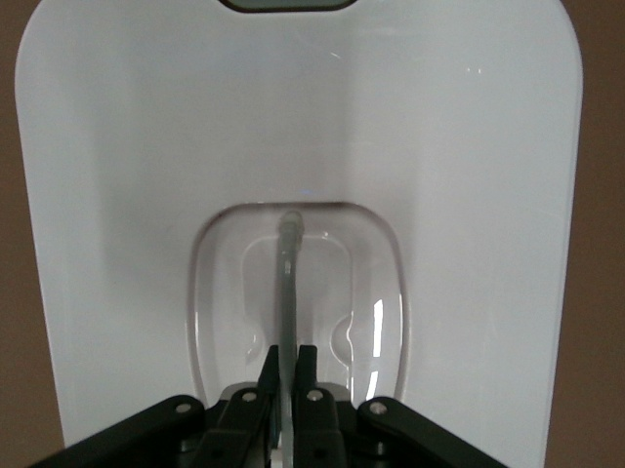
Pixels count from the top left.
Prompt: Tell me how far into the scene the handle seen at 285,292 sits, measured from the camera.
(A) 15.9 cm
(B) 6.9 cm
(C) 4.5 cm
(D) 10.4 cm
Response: (A) 15.9 cm

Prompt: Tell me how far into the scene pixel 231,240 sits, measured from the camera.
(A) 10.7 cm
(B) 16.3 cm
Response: (B) 16.3 cm

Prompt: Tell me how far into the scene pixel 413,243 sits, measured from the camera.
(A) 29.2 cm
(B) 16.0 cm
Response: (B) 16.0 cm

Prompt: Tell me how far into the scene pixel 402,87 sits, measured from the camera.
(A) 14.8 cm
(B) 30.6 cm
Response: (A) 14.8 cm

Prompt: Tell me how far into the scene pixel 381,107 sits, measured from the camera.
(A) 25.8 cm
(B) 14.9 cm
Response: (B) 14.9 cm

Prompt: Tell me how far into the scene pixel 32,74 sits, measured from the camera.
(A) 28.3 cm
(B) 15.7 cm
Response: (B) 15.7 cm

